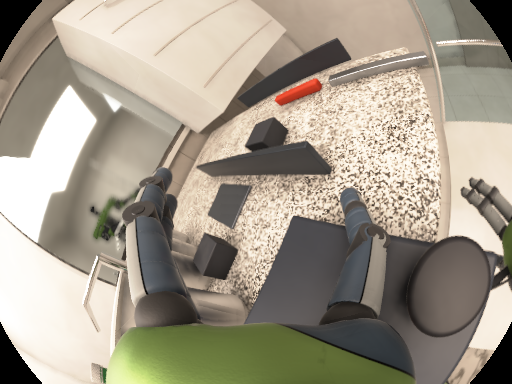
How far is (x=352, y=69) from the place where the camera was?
0.22 m

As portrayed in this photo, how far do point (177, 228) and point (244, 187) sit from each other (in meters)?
0.41

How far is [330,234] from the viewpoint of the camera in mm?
122

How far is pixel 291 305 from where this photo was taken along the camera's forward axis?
11.6 cm

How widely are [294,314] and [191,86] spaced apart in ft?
2.20

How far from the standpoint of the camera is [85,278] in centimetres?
55.1

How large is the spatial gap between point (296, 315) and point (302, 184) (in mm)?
169

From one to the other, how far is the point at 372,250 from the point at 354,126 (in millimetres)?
200

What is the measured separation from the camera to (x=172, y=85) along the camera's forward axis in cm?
50.9

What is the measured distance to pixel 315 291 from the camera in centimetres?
10.8

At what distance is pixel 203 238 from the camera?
289mm

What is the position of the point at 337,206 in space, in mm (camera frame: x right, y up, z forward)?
(91, -16, 178)

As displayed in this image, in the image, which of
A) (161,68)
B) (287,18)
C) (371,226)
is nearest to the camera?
(371,226)

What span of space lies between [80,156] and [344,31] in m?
2.17

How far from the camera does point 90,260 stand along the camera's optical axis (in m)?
0.55

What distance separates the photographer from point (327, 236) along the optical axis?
0.12 meters

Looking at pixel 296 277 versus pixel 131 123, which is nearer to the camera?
pixel 296 277

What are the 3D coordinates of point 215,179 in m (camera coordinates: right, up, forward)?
(-0.121, 0.037, 0.506)

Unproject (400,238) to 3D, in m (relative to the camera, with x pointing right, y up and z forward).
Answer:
(0.092, -0.030, 0.080)

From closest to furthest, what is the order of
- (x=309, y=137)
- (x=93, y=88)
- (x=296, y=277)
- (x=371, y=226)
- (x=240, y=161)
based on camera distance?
(x=371, y=226) → (x=296, y=277) → (x=309, y=137) → (x=240, y=161) → (x=93, y=88)

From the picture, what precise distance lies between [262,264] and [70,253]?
1016 millimetres

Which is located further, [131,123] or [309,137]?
[131,123]

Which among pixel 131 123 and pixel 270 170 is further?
pixel 131 123
